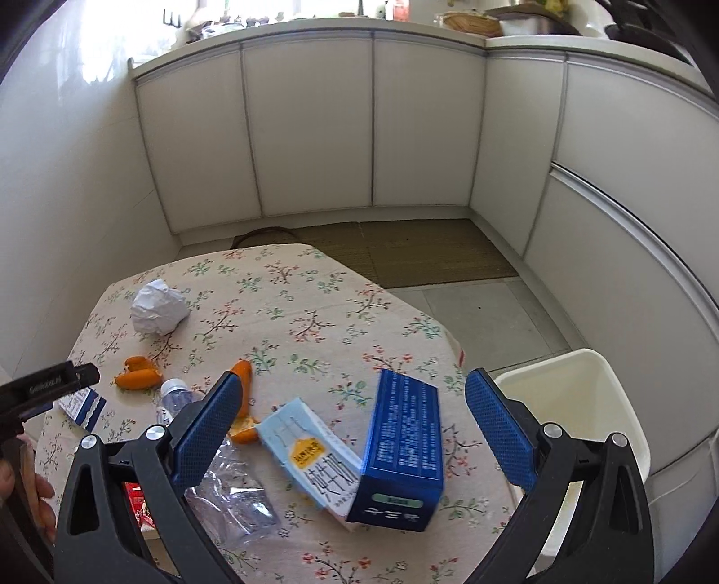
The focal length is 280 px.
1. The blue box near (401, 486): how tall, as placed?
77 mm
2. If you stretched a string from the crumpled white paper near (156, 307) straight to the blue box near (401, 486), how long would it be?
323 mm
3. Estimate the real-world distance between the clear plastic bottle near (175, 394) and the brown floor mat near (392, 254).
786 mm
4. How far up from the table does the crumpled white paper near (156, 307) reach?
70 mm
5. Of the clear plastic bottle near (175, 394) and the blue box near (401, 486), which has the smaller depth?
the blue box
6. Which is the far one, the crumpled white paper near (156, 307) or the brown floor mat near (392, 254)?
the brown floor mat
